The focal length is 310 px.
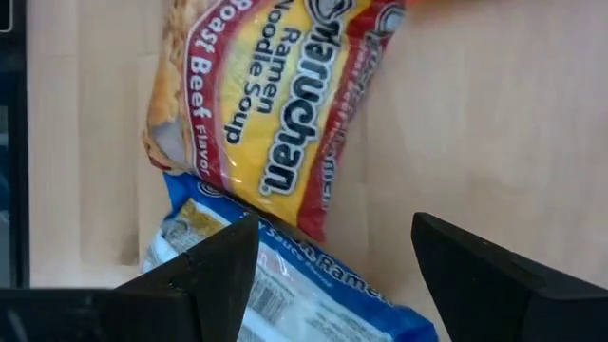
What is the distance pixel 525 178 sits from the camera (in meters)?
0.14

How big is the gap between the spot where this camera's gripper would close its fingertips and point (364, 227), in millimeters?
56

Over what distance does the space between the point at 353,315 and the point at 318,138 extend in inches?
3.01

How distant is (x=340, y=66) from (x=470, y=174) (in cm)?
8.2

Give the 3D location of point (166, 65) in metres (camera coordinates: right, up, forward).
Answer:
(-0.069, 0.054, 0.152)

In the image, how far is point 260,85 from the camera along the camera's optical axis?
0.13 metres

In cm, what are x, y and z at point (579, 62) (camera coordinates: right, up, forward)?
(12.3, 5.0, 13.6)

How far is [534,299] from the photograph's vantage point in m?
0.06

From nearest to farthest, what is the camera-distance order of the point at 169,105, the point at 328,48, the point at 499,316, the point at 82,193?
the point at 499,316, the point at 328,48, the point at 169,105, the point at 82,193

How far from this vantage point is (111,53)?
0.20 m

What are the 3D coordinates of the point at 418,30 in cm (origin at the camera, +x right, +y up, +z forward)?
(5.7, 7.2, 15.3)

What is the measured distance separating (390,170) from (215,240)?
0.339 ft

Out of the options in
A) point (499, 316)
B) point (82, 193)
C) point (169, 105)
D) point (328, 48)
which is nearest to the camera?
point (499, 316)

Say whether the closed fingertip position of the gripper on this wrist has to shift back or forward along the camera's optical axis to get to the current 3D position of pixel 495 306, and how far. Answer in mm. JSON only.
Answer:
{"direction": "back", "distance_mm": 43}

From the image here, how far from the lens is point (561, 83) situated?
138 mm

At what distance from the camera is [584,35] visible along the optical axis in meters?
0.14

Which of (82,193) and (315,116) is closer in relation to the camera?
(315,116)

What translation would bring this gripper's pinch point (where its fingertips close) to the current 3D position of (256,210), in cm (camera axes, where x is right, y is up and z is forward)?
(-3.3, 0.1, 3.4)

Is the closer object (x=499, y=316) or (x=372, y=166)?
(x=499, y=316)

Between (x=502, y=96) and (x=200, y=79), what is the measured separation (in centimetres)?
14.1

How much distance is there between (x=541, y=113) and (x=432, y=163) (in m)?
0.05

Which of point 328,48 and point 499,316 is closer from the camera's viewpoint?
point 499,316

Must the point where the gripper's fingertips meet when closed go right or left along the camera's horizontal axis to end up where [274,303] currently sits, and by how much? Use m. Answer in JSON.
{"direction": "left", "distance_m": 0.024}

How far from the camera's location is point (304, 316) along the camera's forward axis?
135 millimetres

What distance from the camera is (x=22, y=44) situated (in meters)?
0.21

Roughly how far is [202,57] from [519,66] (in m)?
0.15

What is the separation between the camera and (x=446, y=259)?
8.4cm
